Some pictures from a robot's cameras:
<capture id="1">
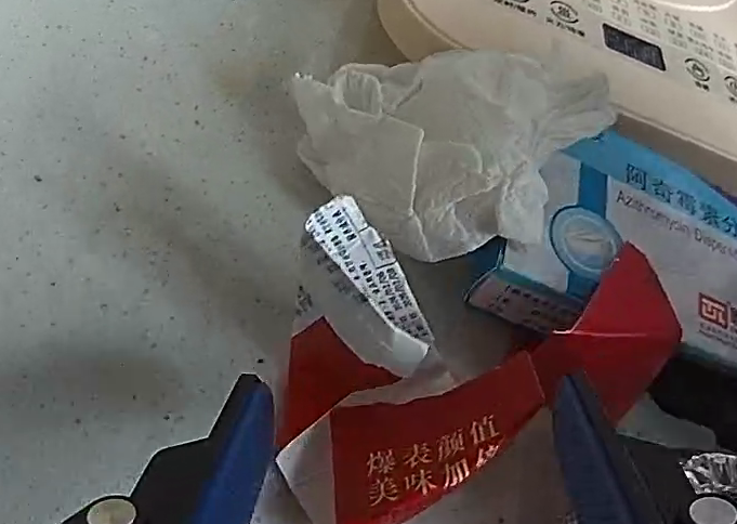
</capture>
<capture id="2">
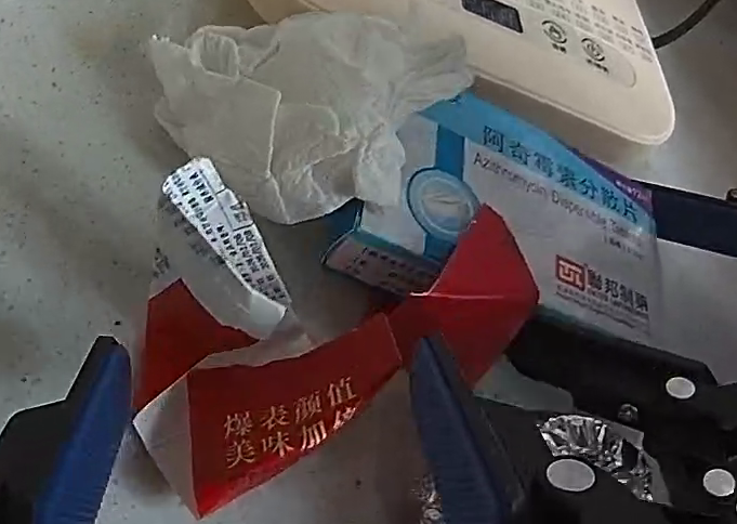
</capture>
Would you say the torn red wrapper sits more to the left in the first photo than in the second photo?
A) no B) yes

A)

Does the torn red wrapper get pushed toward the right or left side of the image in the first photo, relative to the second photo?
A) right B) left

A)

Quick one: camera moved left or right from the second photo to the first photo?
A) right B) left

B)

